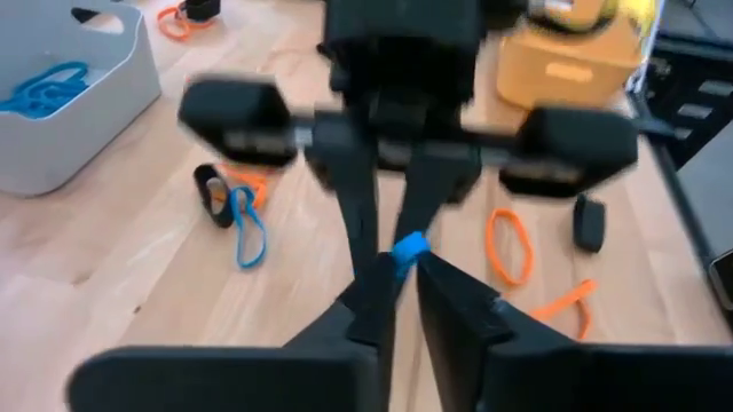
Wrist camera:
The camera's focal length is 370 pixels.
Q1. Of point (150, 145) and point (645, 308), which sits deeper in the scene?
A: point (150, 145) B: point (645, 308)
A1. A

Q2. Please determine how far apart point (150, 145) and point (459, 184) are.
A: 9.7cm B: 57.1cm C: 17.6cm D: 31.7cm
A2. D

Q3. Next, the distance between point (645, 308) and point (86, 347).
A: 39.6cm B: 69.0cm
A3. A

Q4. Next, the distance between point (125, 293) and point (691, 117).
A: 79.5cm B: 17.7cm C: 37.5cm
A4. A

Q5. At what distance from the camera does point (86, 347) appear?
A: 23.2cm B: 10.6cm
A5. A

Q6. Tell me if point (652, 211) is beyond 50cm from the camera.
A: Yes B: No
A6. B

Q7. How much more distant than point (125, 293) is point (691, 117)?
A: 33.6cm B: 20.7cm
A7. A

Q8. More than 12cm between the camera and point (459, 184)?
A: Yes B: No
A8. A

